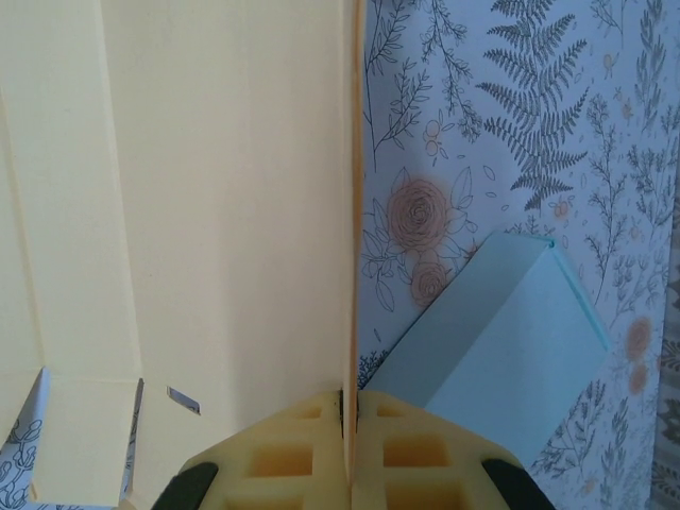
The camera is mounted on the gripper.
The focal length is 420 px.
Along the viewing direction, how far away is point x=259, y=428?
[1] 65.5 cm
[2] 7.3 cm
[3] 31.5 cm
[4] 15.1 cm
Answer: [2] 7.3 cm
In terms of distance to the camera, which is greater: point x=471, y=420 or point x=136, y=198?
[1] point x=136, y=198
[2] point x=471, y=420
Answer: [2] point x=471, y=420
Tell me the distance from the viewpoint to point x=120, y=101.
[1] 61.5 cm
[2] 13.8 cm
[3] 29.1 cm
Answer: [2] 13.8 cm
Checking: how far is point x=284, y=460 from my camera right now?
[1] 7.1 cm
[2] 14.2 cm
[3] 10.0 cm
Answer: [1] 7.1 cm
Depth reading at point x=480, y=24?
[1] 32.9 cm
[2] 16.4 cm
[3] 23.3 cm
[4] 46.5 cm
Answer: [3] 23.3 cm
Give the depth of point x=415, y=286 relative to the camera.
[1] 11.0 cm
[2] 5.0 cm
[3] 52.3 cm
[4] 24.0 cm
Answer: [4] 24.0 cm
